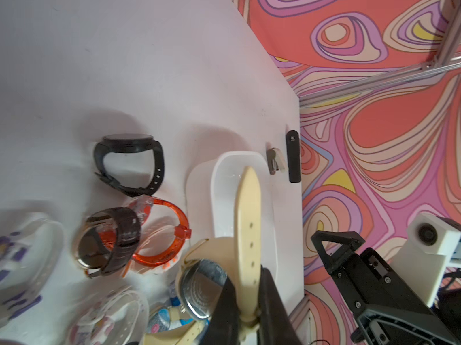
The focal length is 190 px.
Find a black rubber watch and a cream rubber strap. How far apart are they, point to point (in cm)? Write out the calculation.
Black rubber watch: at (116, 143), depth: about 17.7 cm
Cream rubber strap: at (112, 324), depth: about 17.1 cm
Gap in the image plane: about 15.1 cm
Depth gap = 17.7 - 17.1 = 0.6 cm
Total distance = sqrt(gap in the image plane^2 + depth gap^2) = sqrt(15.1^2 + 0.6^2) = 15.1 cm
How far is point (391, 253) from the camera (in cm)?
60.4
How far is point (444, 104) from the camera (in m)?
0.591
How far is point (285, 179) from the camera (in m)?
0.612
